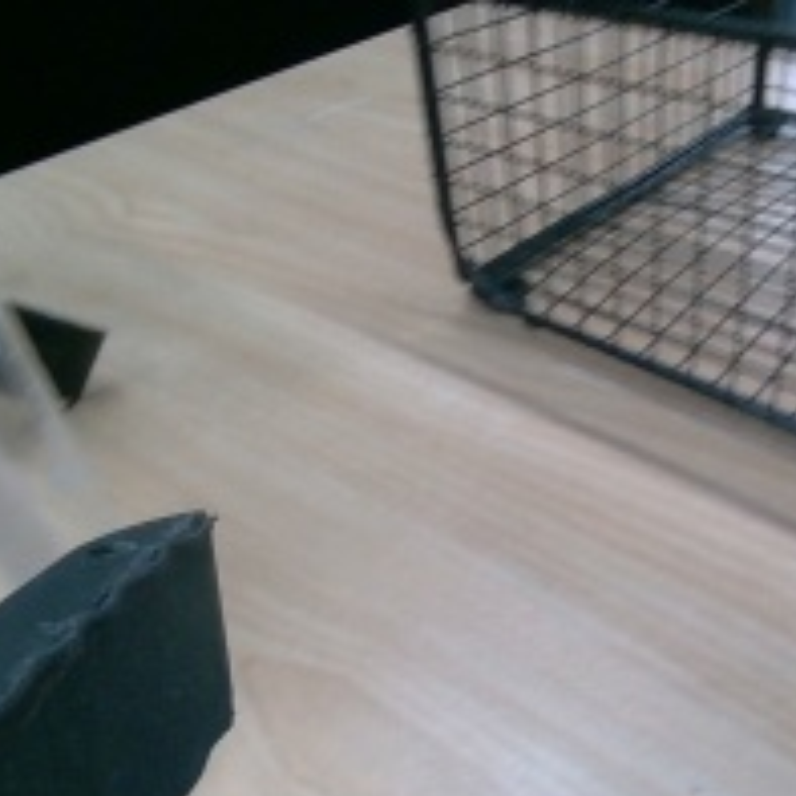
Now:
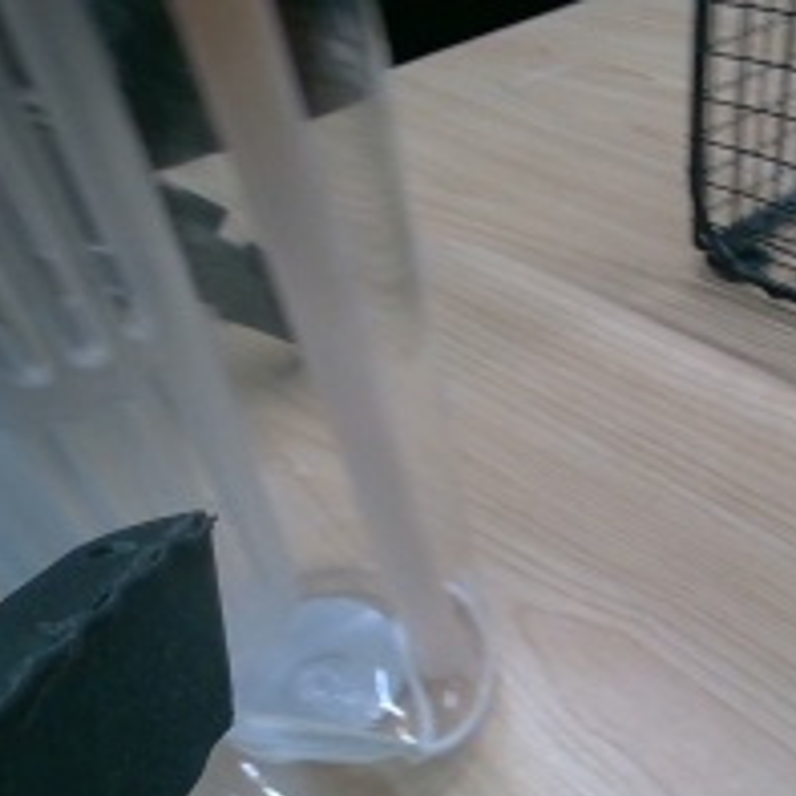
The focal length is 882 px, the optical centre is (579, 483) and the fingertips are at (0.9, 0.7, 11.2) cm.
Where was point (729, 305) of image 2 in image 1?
[493, 337]
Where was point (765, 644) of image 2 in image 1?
[479, 677]
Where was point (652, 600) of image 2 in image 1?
[376, 641]
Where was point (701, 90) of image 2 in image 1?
[439, 131]
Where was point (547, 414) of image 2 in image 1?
[297, 458]
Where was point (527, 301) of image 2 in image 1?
[293, 342]
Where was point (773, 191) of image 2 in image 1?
[544, 221]
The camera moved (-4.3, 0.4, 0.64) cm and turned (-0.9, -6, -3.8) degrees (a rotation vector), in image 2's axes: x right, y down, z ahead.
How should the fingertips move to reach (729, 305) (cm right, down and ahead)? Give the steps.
In image 1: (493, 337)
Lens distortion: small
Corrected for the turn = (493, 337) rotated by (0.9, 6, 3.8) degrees = (596, 321)
Parallax in x = 596 − 729 = -133 px
Pixels from centre = 596 − 579 = 17 px
Depth = (focal length × move right − pixels from centre × move ahead) / parallax = (882 × (-4.3) − 17 × 0.64) / (-133) = (-3792.6 − 10.88) / (-133) = -3803.48 / (-133) = 28.6 cm
Right of the camera = (x − centre x) × depth / focal length = (729 − 579) × 28.6 / 882 = 4.9 cm
Down from the camera = (y − centre y) × depth / focal length = (305 − 483) × 28.6 / 882 = -5.8 cm
Offset = (right, down, depth) − fingertips = (4.9, -5.8, 28.6) − (0.9, 0.7, 11.2) = (4.0, -6.5, 17.4) cm
Is that point where the fingertips would close? no
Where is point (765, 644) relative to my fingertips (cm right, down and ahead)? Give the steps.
In image 1: (479, 677)
Lens distortion: small
Corrected for the turn = (479, 677) rotated by (0.9, 6, 3.8) degrees = (560, 657)
Parallax in x = 560 − 765 = -205 px
Pixels from centre = 560 − 579 = -19 px
Depth = (focal length × move right − pixels from centre × move ahead) / parallax = (882 × (-4.3) − (-19) × 0.64) / (-205) = (-3792.6 − (-12.16)) / (-205) = -3780.44 / (-205) = 18.4 cm
Right of the camera = (x − centre x) × depth / focal length = (765 − 579) × 18.4 / 882 = 3.9 cm
Down from the camera = (y − centre y) × depth / focal length = (644 − 483) × 18.4 / 882 = 3.4 cm
Offset = (right, down, depth) − fingertips = (3.9, 3.4, 18.4) − (0.9, 0.7, 11.2) = (3.0, 2.7, 7.2) cm
Is that point where the fingertips would close? no
